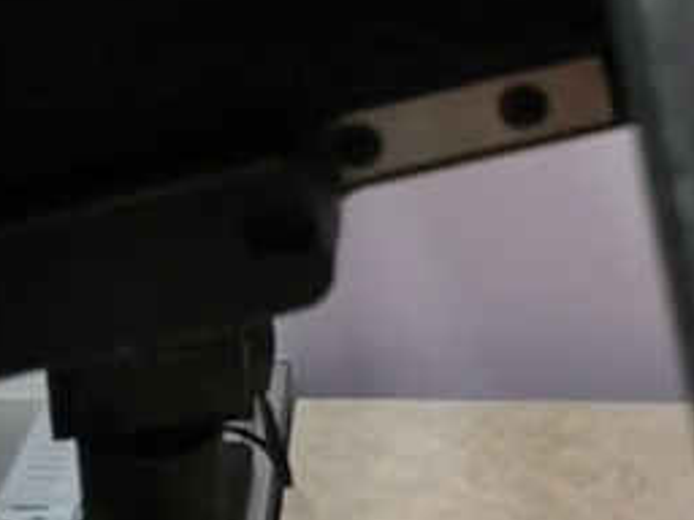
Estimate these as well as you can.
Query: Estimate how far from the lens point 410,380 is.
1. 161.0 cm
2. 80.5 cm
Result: 2
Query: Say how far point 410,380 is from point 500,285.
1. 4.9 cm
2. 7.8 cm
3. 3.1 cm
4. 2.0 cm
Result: 2
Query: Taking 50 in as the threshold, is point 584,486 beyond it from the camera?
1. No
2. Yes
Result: 1
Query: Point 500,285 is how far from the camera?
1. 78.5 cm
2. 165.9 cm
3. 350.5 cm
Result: 1
